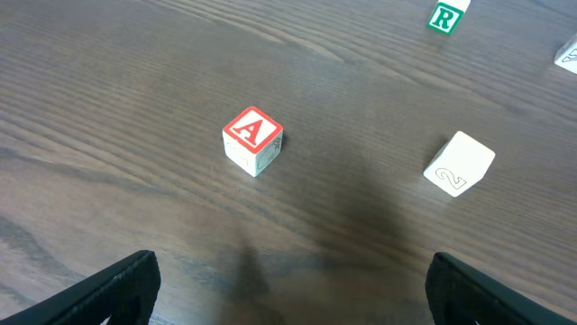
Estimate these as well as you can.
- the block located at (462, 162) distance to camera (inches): 7.9
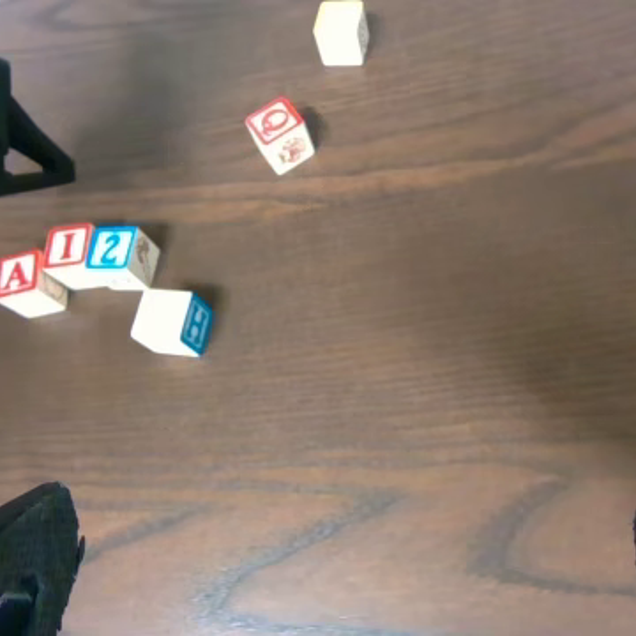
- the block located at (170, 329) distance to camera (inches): 12.5
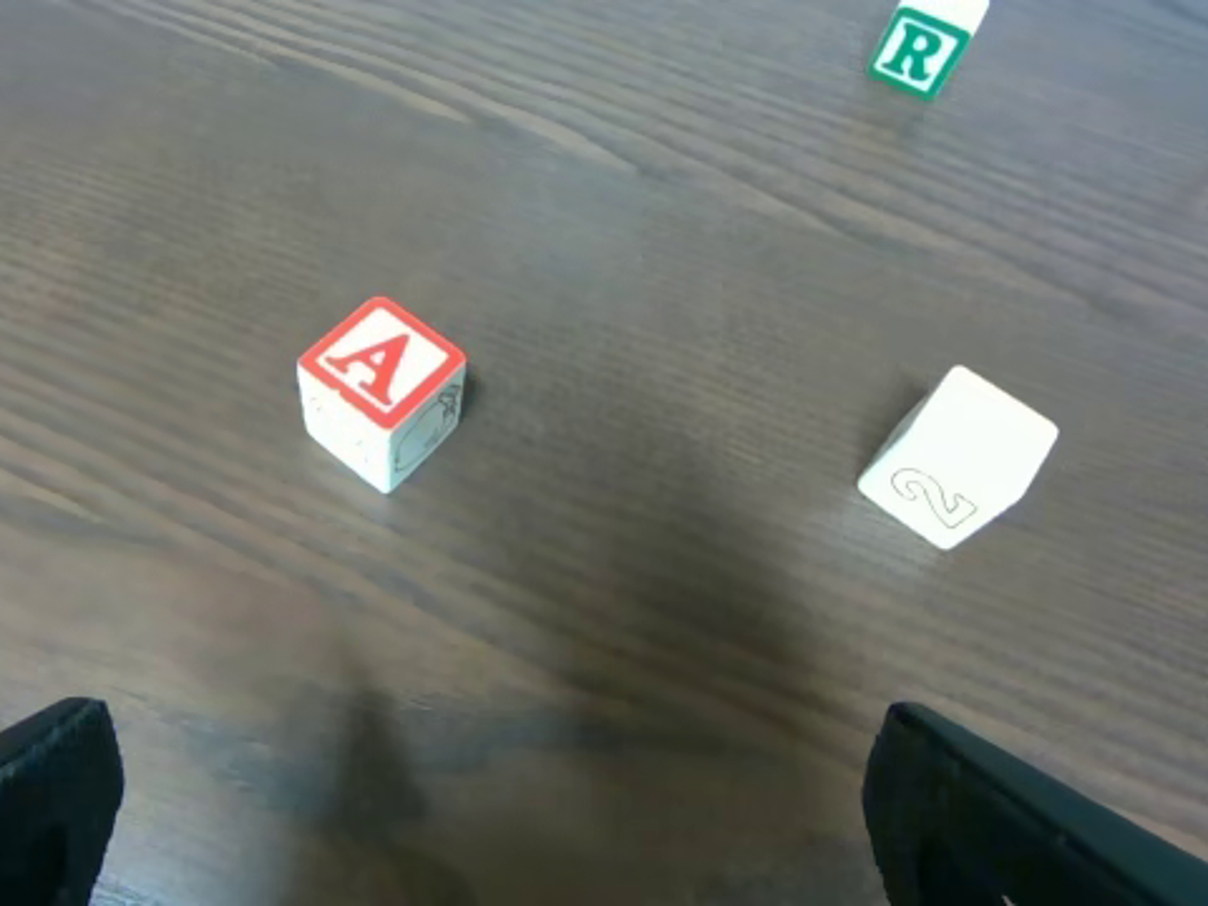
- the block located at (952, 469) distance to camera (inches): 7.9
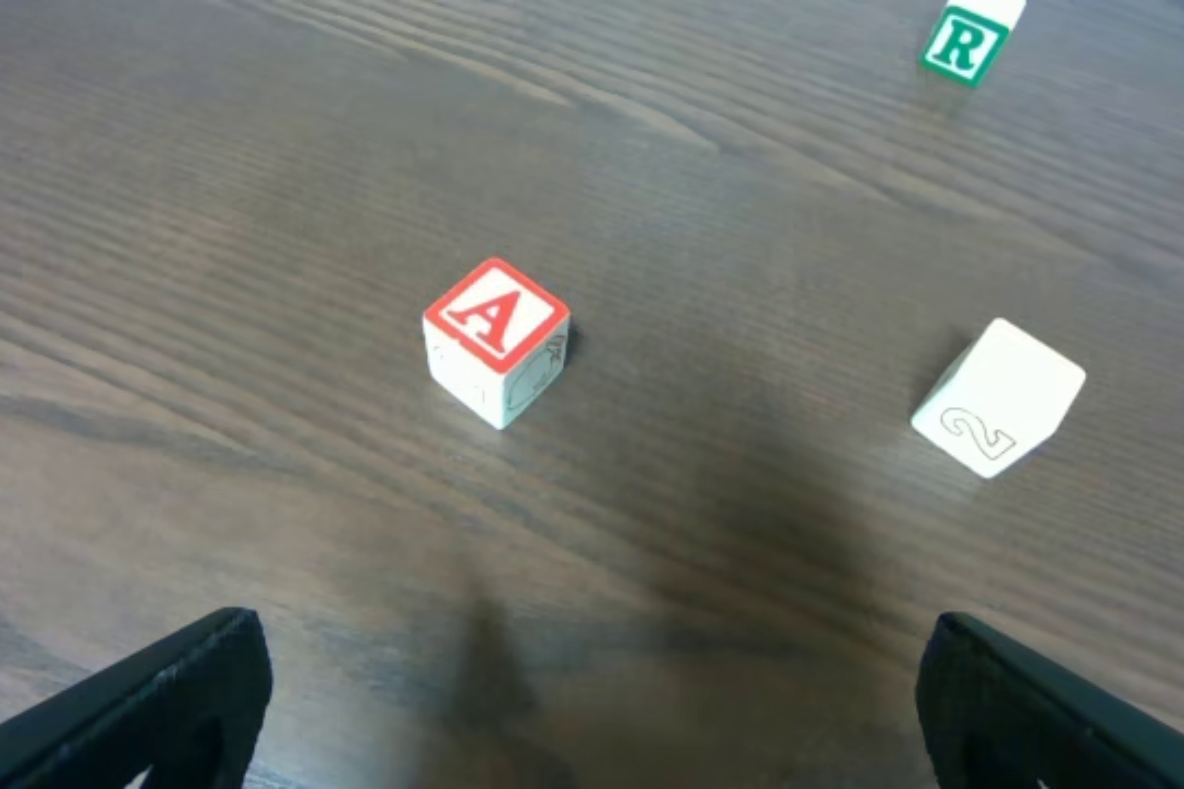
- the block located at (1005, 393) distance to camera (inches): 7.9
